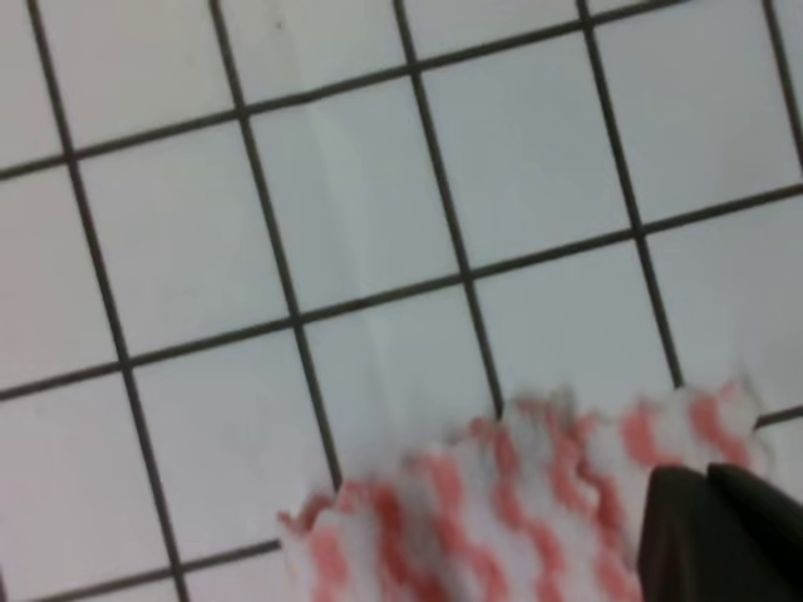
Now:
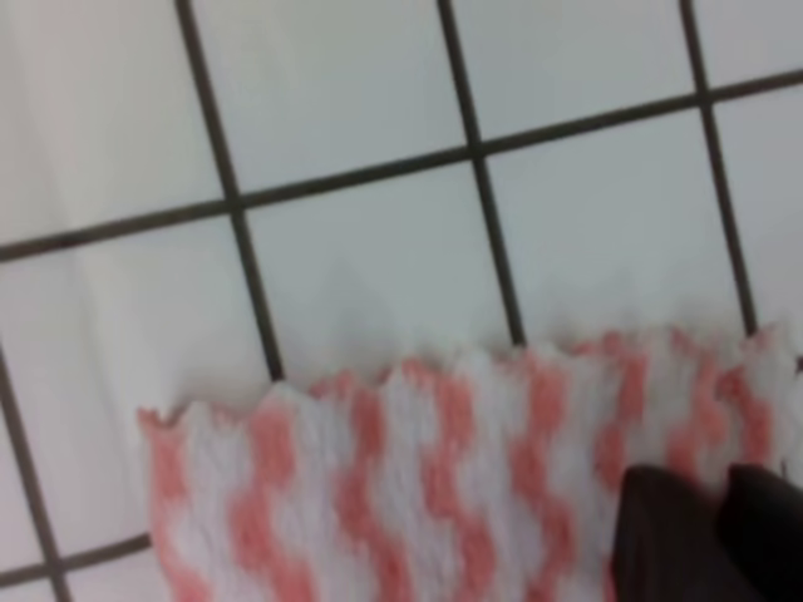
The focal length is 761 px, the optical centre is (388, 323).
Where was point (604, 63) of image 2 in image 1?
[736, 173]
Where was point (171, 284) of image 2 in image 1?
[423, 341]
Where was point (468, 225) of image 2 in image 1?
[636, 294]
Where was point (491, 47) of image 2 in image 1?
[650, 166]
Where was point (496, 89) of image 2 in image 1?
[654, 196]
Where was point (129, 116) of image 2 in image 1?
[397, 227]
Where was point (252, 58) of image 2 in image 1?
[479, 184]
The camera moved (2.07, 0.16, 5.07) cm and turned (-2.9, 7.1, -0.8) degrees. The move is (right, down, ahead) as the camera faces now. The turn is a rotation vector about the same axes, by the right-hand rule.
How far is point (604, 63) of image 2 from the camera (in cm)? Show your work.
Match in image 1: (736, 173)
Lens distortion: small
Without the rotation = (736, 173) rotated by (2.9, -7.1, 0.8) degrees = (633, 145)
Disparity in y = 145 - 63 = 82 px
Pixels from centre = 145 - 323 = -178 px
Depth = (focal length * move down - pixels from centre * move ahead) / disparity = (761 * 0.16 - (-178) * 5.07) / 82 = (121.76 - (-902.46)) / 82 = 1024.22 / 82 = 12.5 cm
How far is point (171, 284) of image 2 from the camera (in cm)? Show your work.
Match in image 1: (423, 341)
Lens distortion: small
Without the rotation = (423, 341) rotated by (2.9, -7.1, 0.8) degrees = (329, 302)
Disparity in x = 329 - 171 = 158 px
Pixels from centre = 329 - 388 = -59 px
Depth = (focal length * move right - pixels from centre * move ahead) / disparity = (761 * 2.07 - (-59) * 5.07) / 158 = (1575.27 - (-299.13)) / 158 = 1874.4 / 158 = 11.9 cm
